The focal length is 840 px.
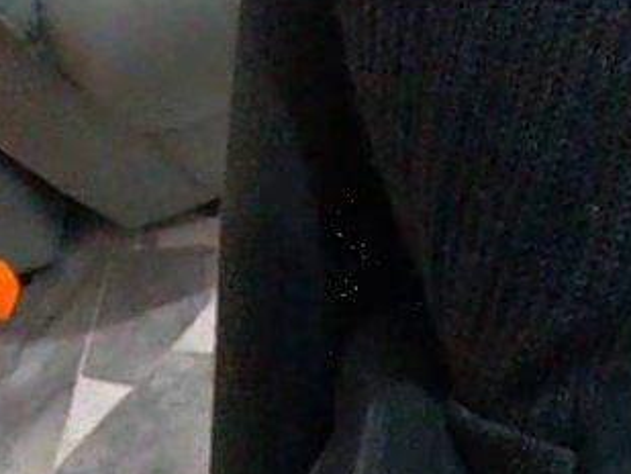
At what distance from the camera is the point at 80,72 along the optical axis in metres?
0.93

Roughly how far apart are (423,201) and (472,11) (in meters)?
0.01

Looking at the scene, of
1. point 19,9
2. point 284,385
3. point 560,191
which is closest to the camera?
point 560,191

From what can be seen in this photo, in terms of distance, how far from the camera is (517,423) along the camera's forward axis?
0.06m

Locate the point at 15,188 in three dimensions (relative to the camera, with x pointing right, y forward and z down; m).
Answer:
(-0.372, 1.101, -0.057)

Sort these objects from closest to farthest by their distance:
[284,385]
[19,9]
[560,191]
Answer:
[560,191], [284,385], [19,9]

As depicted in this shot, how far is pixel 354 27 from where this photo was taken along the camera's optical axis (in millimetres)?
66

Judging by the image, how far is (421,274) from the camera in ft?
0.22

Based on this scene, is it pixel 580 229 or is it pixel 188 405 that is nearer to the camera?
pixel 580 229

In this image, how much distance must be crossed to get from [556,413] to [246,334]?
0.04 meters

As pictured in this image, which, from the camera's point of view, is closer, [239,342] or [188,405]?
[239,342]

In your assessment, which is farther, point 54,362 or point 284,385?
point 54,362

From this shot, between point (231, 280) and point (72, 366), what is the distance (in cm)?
107.6

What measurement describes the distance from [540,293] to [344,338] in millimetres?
34

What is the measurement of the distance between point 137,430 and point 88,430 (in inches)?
2.82

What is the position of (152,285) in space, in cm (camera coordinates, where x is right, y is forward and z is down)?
(-21.6, 114.5, 6.7)

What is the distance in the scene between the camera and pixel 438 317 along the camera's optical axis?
0.07 metres

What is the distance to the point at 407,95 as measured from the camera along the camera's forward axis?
0.205ft

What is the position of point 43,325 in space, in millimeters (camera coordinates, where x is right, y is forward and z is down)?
(-368, 1183, 125)

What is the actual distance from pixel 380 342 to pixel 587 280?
24mm

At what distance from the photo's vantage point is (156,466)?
0.97 meters

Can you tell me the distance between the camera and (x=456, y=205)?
0.199 ft

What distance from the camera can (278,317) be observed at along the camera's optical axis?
9.2 centimetres
